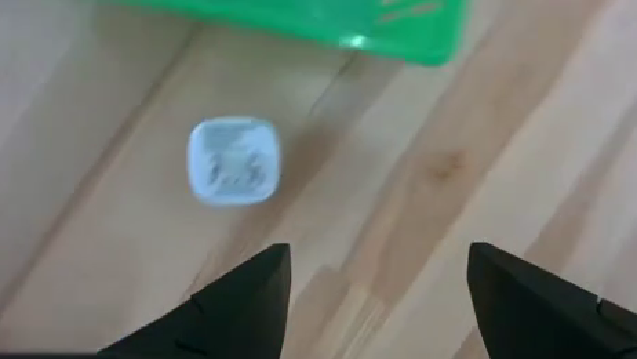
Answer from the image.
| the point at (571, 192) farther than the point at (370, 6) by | 36 millimetres |
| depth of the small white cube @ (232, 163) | 152 millimetres |
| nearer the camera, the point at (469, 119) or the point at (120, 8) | The point at (120, 8) |
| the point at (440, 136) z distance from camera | 198 millimetres |
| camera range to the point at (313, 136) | 189 millimetres |
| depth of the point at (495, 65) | 197 millimetres |
